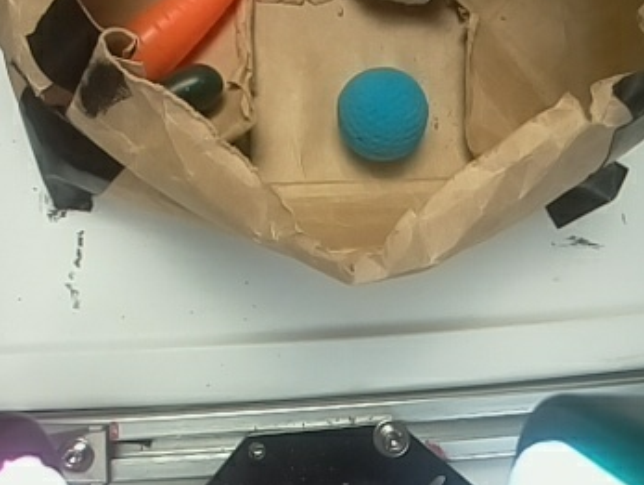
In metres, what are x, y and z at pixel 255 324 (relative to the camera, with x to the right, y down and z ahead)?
(-0.030, 0.038, 0.281)

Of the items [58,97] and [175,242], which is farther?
[175,242]

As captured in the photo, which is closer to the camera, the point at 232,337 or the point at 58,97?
the point at 58,97

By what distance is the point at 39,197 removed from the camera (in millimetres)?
278

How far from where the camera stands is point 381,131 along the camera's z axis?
0.27 metres

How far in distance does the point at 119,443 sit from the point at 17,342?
2.64 inches

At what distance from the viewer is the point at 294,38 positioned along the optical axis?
29.1cm

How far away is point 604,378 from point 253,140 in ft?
0.65

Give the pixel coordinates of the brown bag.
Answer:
(333,231)

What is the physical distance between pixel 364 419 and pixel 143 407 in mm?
102

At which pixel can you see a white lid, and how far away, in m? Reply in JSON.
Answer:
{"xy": [314, 313], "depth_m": 0.284}

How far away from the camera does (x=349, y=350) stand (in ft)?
0.93

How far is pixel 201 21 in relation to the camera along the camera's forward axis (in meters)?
0.28

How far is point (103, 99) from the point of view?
0.539 feet

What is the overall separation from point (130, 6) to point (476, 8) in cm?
16.6

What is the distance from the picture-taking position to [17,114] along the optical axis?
0.917 feet

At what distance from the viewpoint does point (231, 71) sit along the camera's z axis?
0.29 metres

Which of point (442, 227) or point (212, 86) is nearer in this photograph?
point (442, 227)

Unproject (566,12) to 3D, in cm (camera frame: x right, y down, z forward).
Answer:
(11.8, -11.0, 29.7)
